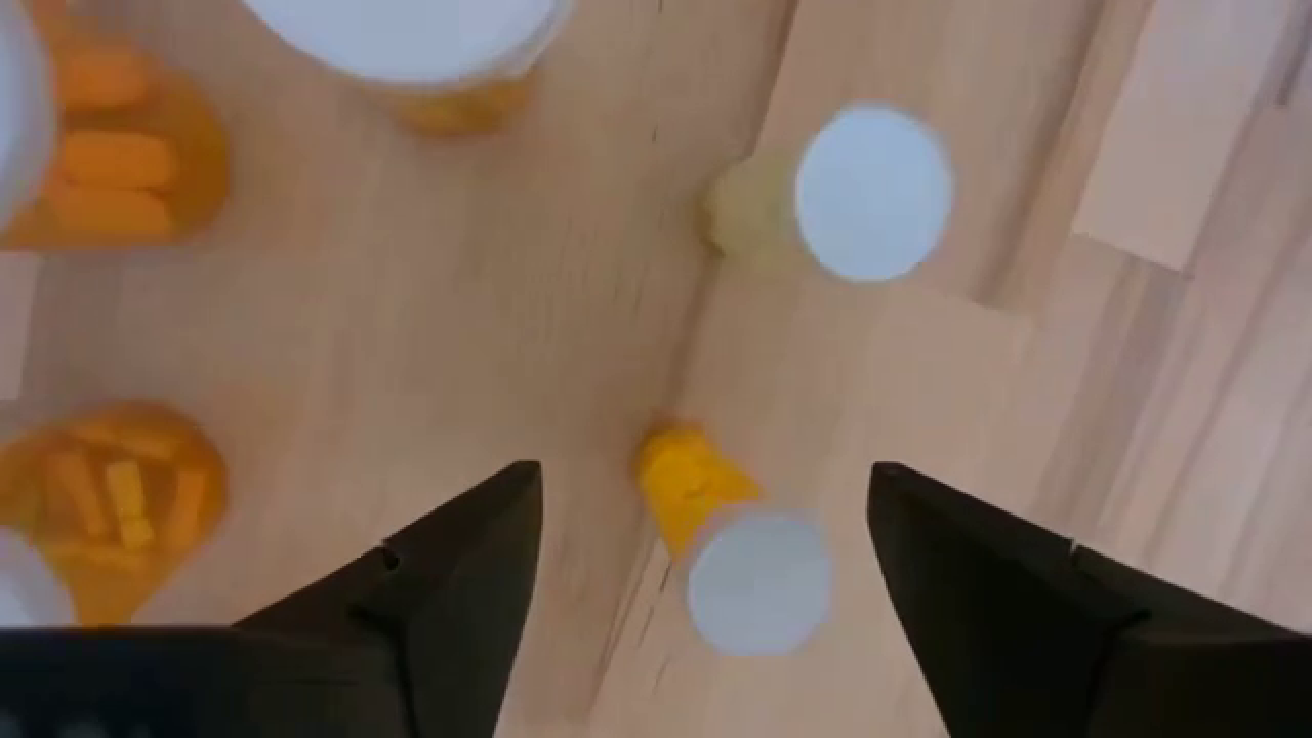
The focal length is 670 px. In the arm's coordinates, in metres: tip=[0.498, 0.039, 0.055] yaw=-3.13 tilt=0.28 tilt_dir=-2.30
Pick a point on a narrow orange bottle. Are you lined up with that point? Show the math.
Narrow orange bottle: at (722, 542)
Going straight down, the gripper lands at: (649, 414)
Error right in the image ≈ 0.001 m
Error up in the image ≈ -0.008 m
Image right, in the arm's axes = (cos(yaw), sin(yaw)) = (cos(-3.13), sin(-3.13)) = (-1.000, -0.012)
Image up, in the arm's axes = (-sin(yaw), cos(yaw)) = (0.012, -1.000)
Move = error right · image right + error up · image up = 0.001 · (-1.000, -0.012) + (-0.008) · (0.012, -1.000) = (-0.001, 0.008) m
Goal = tip + move = (0.498, 0.039) + (-0.001, 0.008) = (0.497, 0.047) m
Length of the move = √((-0.001)² + 0.008²) = 0.008 m
Lined up (within 0.02 m)? 0.008 < 0.02, so yes
